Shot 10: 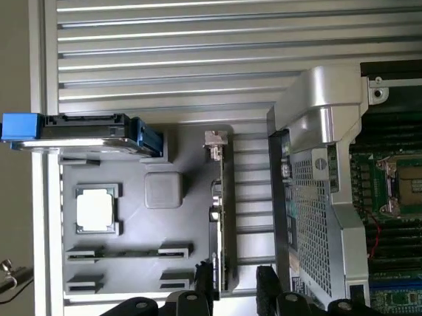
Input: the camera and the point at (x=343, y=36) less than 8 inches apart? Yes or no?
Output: no
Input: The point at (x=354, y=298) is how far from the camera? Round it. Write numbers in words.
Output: eight inches
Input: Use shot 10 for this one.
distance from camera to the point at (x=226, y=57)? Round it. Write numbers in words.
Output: fifteen inches
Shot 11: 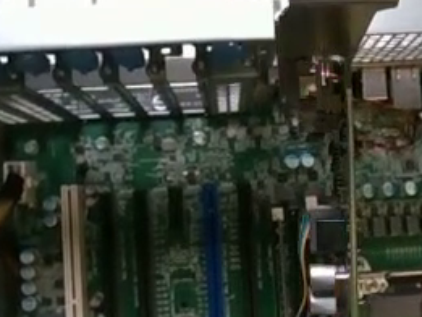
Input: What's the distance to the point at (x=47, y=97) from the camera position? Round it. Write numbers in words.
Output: twelve inches
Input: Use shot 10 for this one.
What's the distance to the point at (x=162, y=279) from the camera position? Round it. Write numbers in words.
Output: thirteen inches
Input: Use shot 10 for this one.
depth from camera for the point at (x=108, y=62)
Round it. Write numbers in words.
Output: fifteen inches
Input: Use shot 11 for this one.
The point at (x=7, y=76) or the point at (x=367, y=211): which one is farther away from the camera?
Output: the point at (x=367, y=211)
